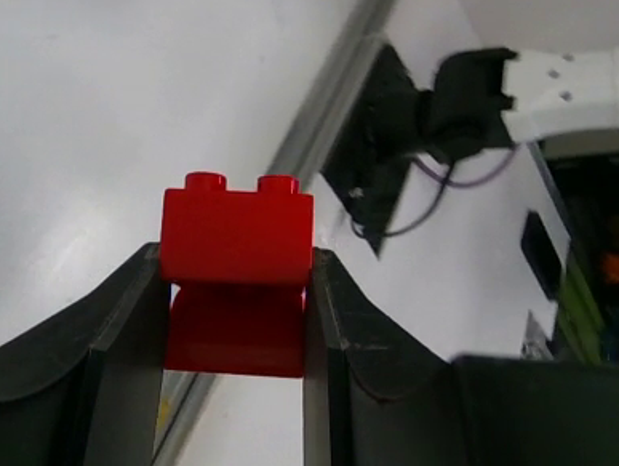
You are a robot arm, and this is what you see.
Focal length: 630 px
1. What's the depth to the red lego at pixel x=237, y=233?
The red lego at pixel x=237, y=233 lies at roughly 5.1 inches from the camera.
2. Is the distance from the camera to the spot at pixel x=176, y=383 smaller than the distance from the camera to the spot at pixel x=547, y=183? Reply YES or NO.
YES
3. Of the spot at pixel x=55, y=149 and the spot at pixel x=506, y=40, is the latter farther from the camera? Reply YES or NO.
YES
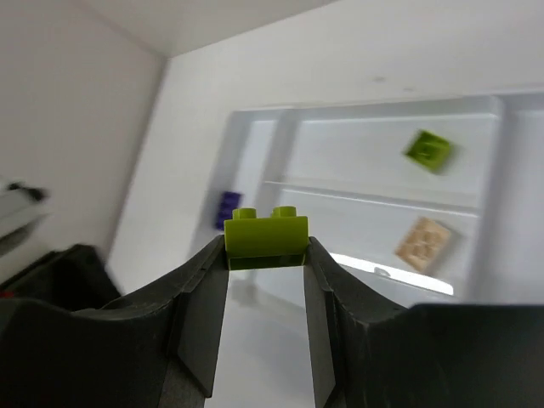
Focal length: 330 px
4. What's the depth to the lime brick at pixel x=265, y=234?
The lime brick at pixel x=265, y=234 lies at roughly 5.0 inches from the camera.
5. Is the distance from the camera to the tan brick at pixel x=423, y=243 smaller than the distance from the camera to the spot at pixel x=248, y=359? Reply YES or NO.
YES
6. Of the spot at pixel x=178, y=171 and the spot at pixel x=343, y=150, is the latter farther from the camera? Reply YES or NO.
NO
